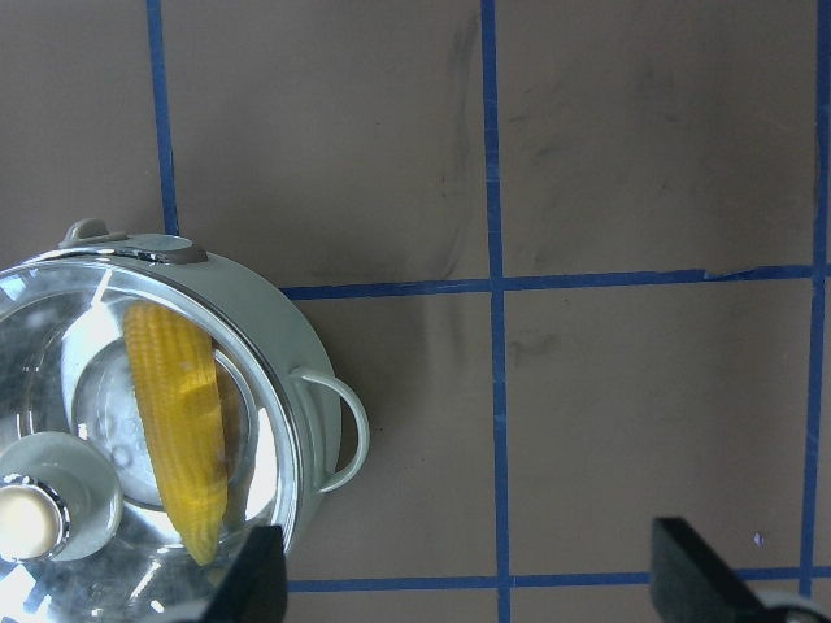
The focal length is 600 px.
The separation between the fingertips and the corn measures 10.7 in.
